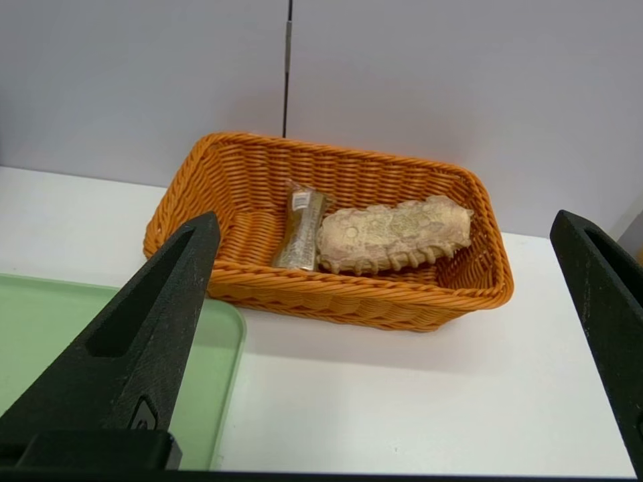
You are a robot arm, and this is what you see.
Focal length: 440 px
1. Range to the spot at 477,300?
It's 32.4 centimetres away.
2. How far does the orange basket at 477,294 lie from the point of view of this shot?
Looks like 32.8 centimetres.
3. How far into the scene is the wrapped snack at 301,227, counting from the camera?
Roughly 41.6 centimetres.
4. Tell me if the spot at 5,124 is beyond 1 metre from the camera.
no
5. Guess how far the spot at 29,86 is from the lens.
Looks like 45.4 centimetres.
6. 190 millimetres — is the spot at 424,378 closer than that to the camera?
no
